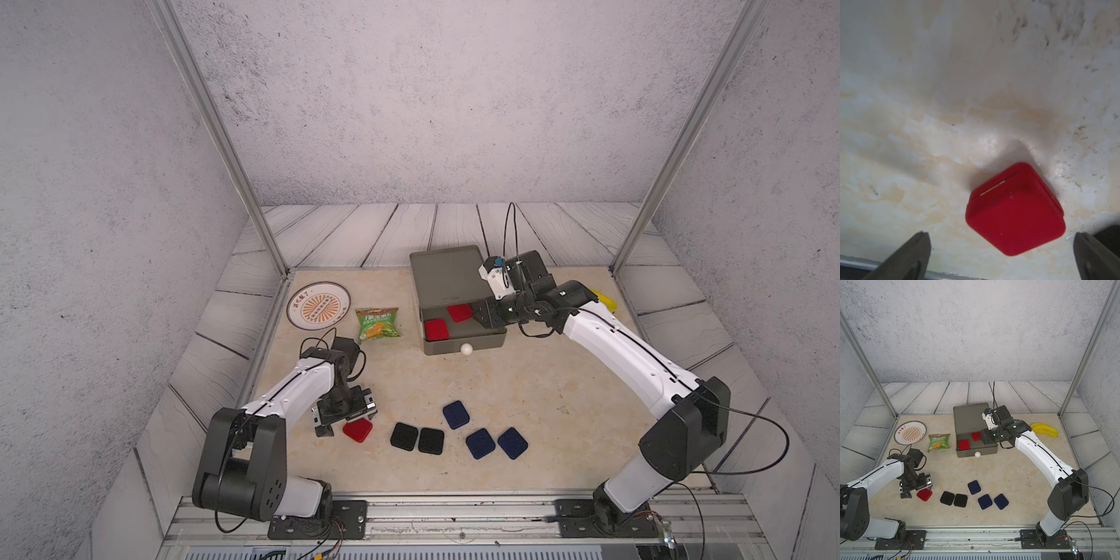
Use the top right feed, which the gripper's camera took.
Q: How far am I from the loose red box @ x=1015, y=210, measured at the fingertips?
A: 0.7 in
